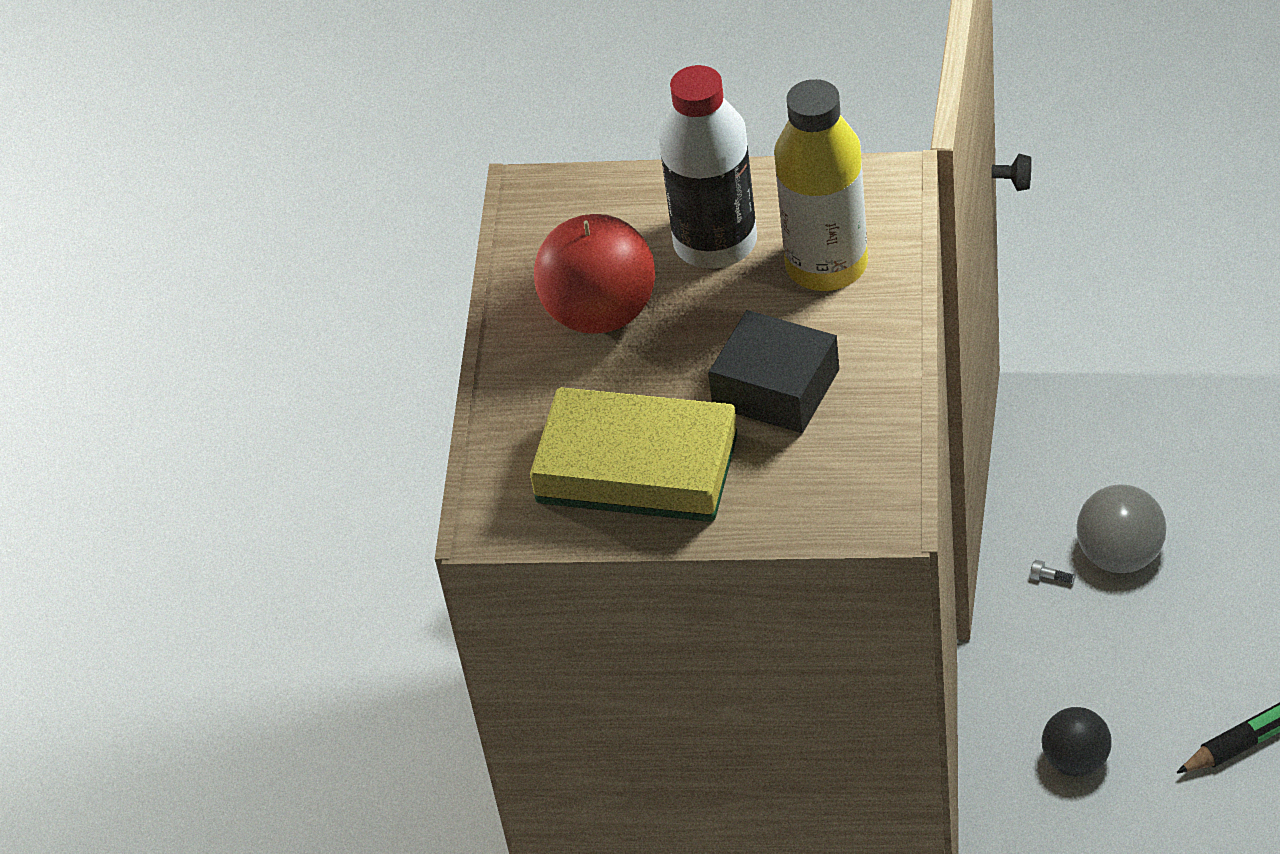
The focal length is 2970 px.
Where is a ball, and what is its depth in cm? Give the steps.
Location: (1121, 528)
Edge pixels: (1077, 528), (1165, 528)
Size in the image = 1165 - 1077 = 88 px
True size: about 6.5 cm
Depth = focal length * true size / size in the image = 2970 * 6.5 / 88 = 219.4 cm
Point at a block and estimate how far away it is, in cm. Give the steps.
Location: (774, 370)
Edge pixels: (719, 354), (828, 387)
Size in the image = sqrt((828 - 719)^2 + (387 - 354)^2) = 114 px
True size: about 6.5 cm
Depth = focal length * true size / size in the image = 2970 * 6.5 / 114 = 169.3 cm
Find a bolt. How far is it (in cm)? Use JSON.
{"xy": [1050, 573], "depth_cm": 223.8}
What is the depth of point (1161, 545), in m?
2.216
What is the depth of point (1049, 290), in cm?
244.2
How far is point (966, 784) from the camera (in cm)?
213.5
